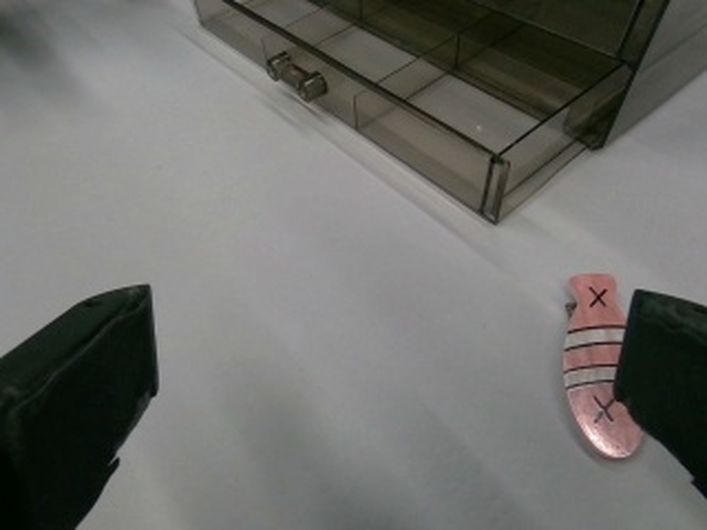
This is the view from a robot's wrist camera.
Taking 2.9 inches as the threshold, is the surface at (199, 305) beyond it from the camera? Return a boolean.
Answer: true
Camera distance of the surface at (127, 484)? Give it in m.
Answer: 0.132 metres
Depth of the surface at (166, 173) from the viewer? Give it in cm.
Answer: 21.1 centimetres
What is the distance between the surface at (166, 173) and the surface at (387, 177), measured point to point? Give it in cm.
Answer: 9.8 centimetres
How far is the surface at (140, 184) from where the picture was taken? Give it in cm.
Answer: 20.7 centimetres
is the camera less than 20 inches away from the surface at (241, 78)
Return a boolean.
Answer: true
